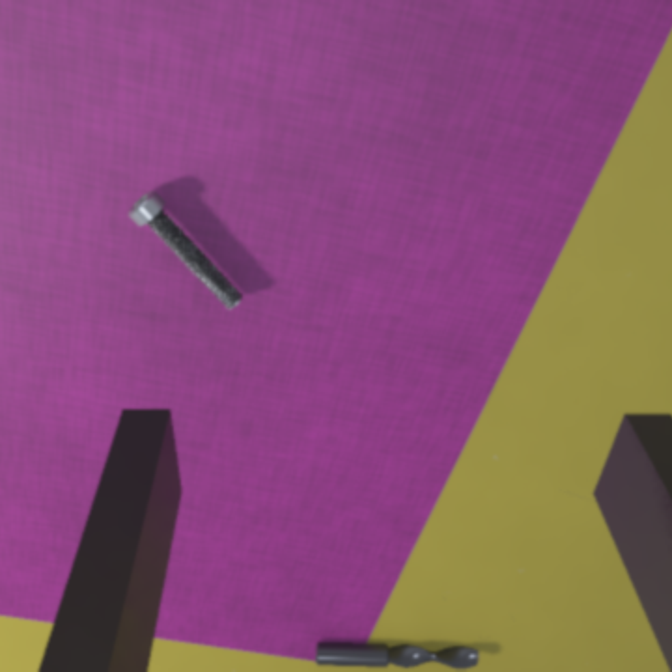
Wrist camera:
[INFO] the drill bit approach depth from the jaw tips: 11.1 centimeters
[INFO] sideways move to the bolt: left by 6.0 centimeters
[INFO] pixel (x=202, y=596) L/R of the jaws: left
